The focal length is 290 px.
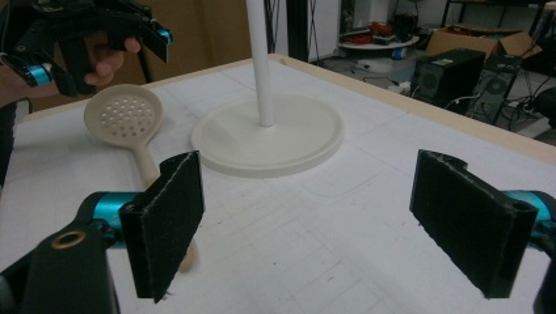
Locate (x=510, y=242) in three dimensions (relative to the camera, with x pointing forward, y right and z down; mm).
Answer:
(63, 52, 19)

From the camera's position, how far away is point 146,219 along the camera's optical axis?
6.6 centimetres

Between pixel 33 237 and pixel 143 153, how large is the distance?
13.9 centimetres

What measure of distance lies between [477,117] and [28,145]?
1840 mm

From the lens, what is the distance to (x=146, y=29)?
0.289 metres

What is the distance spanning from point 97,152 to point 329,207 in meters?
0.323

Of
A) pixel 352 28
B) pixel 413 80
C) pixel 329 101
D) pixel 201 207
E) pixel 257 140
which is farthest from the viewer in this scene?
pixel 352 28

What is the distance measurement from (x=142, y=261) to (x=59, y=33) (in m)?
0.285

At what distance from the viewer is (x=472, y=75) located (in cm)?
152.5

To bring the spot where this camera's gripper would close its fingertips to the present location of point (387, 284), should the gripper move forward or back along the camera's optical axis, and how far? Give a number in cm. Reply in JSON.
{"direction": "forward", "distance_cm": 9.3}

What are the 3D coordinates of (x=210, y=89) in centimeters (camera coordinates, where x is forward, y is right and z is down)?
(56.1, -13.2, -13.2)

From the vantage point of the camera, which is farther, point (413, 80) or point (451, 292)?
point (413, 80)

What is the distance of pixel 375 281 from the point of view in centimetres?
20.8

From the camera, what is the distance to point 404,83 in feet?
6.777

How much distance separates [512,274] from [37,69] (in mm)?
302

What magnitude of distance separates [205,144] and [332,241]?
206 millimetres

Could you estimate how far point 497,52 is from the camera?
80.91 inches

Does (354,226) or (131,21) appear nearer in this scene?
(354,226)

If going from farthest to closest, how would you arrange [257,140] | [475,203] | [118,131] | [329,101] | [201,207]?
1. [329,101]
2. [118,131]
3. [257,140]
4. [201,207]
5. [475,203]

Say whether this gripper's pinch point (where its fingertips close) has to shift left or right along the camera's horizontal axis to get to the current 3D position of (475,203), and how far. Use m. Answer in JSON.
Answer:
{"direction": "right", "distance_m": 0.041}

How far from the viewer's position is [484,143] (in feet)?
1.134

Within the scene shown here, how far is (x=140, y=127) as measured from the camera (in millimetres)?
400

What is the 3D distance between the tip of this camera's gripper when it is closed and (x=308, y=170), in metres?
0.212

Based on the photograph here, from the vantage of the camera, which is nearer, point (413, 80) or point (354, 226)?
point (354, 226)

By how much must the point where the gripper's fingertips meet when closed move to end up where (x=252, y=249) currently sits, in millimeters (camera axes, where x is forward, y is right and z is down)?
(127, -30, 71)

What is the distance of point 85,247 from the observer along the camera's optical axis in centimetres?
5.6

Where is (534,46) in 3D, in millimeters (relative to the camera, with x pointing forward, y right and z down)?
(2138, 1936, -833)
